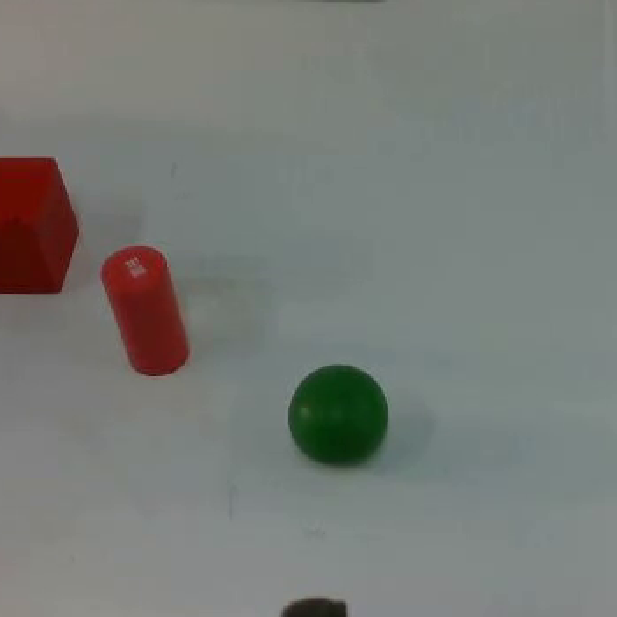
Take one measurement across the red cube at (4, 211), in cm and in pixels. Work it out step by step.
Actual span ~ 6.6 cm
Edge pixels: (4, 159), (4, 292)
Span in pixels = 292 - 159 = 133 px
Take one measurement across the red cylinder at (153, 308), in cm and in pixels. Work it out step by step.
Actual span ~ 2.7 cm
Edge pixels: (116, 319), (175, 303)
Span in pixels = sqrt((175 - 116)**2 + (319 - 303)**2) = 61 px
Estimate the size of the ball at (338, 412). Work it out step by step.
Actual span ~ 4.4 cm
Edge pixels: (338, 364), (338, 464)
Span in pixels = 464 - 364 = 100 px
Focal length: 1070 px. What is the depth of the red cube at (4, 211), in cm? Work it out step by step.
Depth = focal length * actual span / span in pixels = 1070 * 6.6 / 133 = 53.1 cm
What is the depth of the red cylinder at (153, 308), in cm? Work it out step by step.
Depth = focal length * actual span / span in pixels = 1070 * 2.7 / 61 = 47.4 cm
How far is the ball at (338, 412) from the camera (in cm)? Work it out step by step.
Depth = focal length * actual span / span in pixels = 1070 * 4.4 / 100 = 47.1 cm
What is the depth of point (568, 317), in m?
0.53
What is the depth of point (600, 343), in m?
0.52
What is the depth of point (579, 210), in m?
0.59
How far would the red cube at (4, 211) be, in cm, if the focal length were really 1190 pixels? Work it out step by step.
Depth = focal length * actual span / span in pixels = 1190 * 6.6 / 133 = 59.1 cm
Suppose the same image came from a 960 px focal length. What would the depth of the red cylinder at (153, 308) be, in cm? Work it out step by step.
Depth = focal length * actual span / span in pixels = 960 * 2.7 / 61 = 42.5 cm
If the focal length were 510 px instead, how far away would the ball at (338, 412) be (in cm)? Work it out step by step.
Depth = focal length * actual span / span in pixels = 510 * 4.4 / 100 = 22.4 cm
